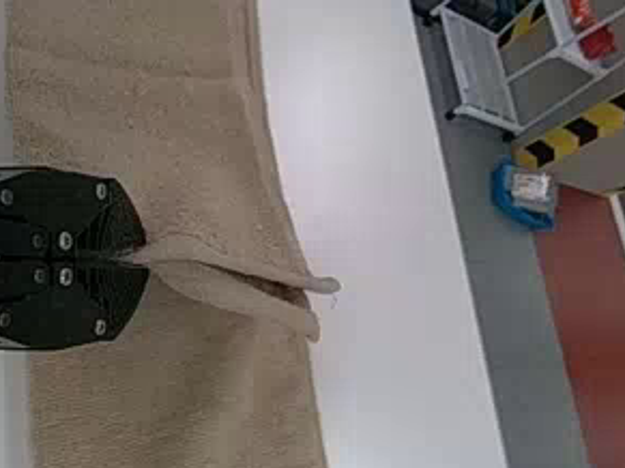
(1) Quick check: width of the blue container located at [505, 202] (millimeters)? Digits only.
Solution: 264
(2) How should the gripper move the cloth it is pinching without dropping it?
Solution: Keep a firm pinch on the fold and lift it slowly so the fabric doesn't slip out.
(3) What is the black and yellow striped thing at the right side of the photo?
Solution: It looks like hazard marking, with black and yellow diagonal stripes.
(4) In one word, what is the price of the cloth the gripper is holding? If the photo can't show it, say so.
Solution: Unknown
